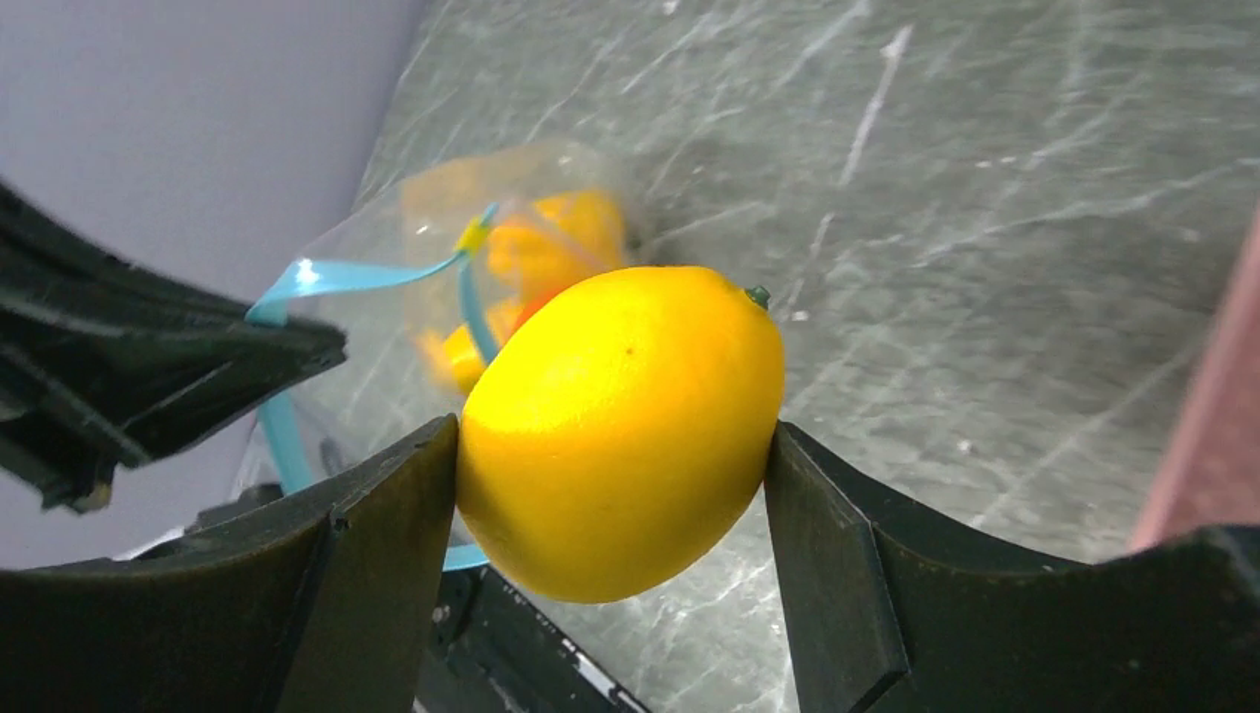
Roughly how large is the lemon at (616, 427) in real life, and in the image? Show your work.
Actual size ≈ 7.2 cm
Edge pixels: (573, 600), (657, 267)
Size in pixels = √((657 − 573)² + (600 − 267)²) = 343 px
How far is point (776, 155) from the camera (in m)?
0.399
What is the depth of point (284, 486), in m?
0.286
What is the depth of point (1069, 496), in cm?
28.8
